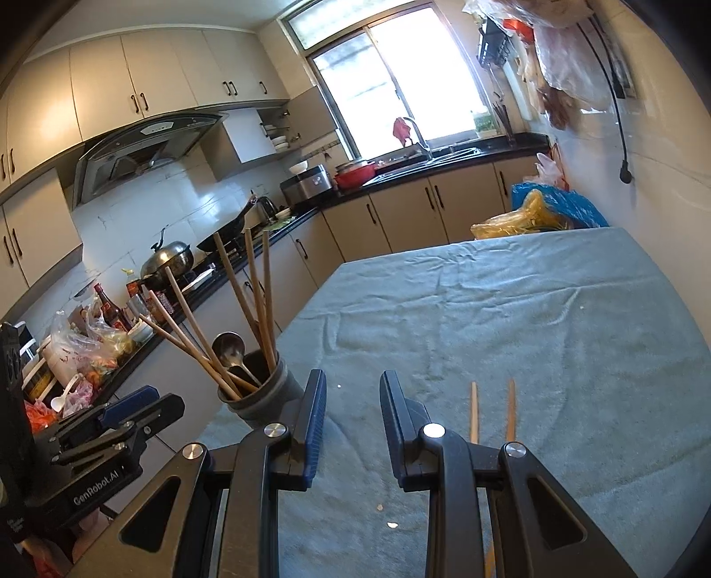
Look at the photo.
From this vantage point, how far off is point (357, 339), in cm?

Around 41.7 cm

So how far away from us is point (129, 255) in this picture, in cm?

Around 109.2 cm

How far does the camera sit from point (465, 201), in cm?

Around 128.9 cm

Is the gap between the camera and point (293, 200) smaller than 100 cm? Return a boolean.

False

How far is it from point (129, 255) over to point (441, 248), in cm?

Around 149.5 cm

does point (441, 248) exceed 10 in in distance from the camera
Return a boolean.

True

